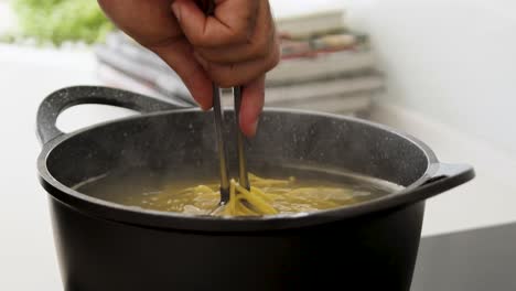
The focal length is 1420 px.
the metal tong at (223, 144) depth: 0.889 m.
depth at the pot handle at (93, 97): 1.034 m.
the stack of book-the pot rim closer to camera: The pot rim.
